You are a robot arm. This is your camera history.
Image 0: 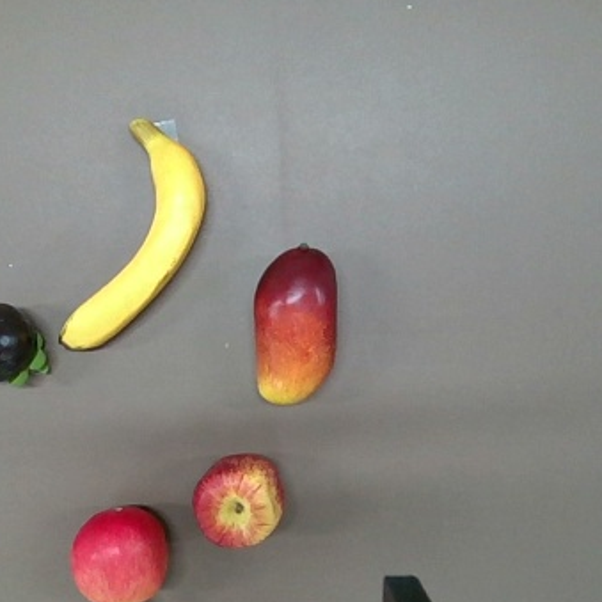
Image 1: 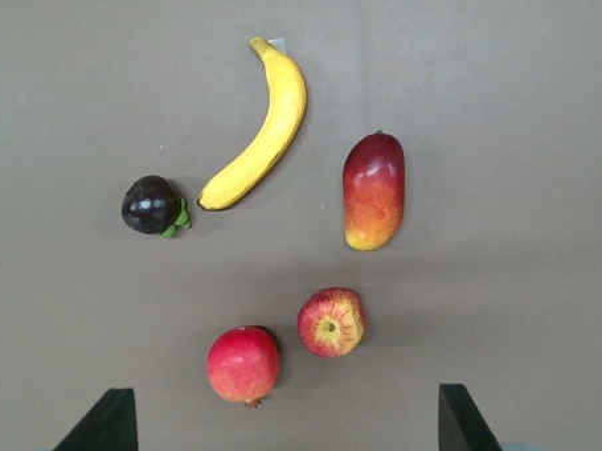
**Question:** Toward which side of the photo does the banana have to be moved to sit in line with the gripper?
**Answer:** right

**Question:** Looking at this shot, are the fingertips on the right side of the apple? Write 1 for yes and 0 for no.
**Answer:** 0

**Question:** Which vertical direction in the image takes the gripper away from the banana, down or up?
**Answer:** down

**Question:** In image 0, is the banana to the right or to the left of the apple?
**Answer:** left

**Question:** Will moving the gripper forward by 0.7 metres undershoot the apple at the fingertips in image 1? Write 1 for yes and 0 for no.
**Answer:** 0

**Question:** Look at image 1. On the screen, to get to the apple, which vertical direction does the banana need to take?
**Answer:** down

